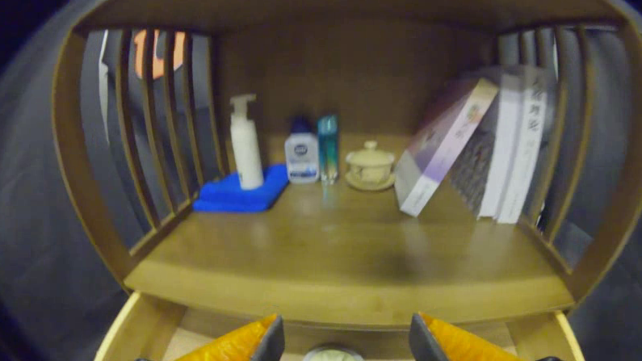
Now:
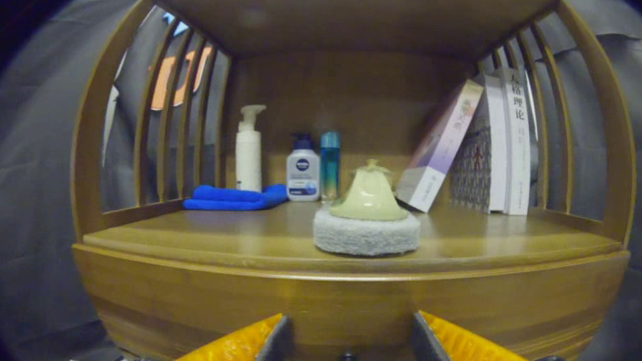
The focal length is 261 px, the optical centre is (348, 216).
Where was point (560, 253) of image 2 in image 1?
[501, 314]
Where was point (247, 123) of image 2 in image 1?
[239, 115]
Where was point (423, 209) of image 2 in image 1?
[413, 214]
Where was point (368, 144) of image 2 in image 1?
[368, 123]
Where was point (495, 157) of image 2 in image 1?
[494, 170]
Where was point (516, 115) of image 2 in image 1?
[529, 126]
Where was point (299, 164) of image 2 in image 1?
[297, 149]
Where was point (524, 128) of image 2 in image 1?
[535, 139]
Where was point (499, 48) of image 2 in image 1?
[529, 32]
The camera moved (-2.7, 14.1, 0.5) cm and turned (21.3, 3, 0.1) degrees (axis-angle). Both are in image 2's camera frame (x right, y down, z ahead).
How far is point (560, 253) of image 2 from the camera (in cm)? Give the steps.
In image 1: (501, 314)
Lens distortion: too large to triangulate
Depth by eye: about 15.0 cm
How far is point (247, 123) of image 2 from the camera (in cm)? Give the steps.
In image 1: (239, 115)
Lens distortion: too large to triangulate
Depth by eye: about 40.4 cm
